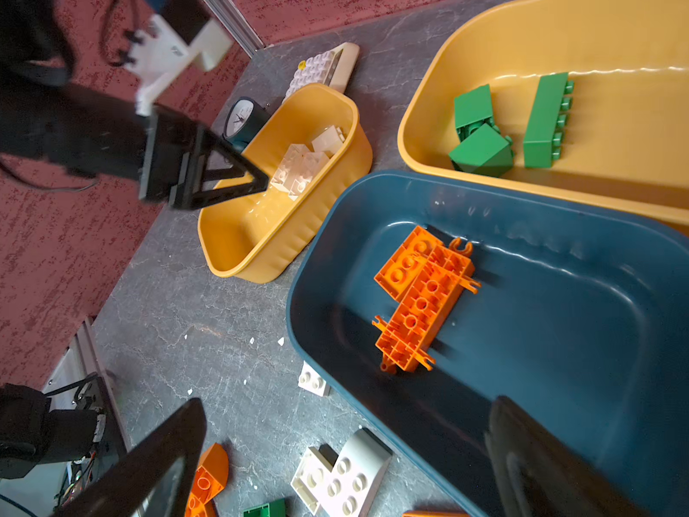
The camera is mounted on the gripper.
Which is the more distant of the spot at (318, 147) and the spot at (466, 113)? the spot at (318, 147)
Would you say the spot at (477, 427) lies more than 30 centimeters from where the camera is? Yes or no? no
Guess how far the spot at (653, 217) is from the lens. 14.8 centimeters
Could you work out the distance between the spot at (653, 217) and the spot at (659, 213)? 0.3 centimeters
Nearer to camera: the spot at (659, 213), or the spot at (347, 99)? the spot at (659, 213)
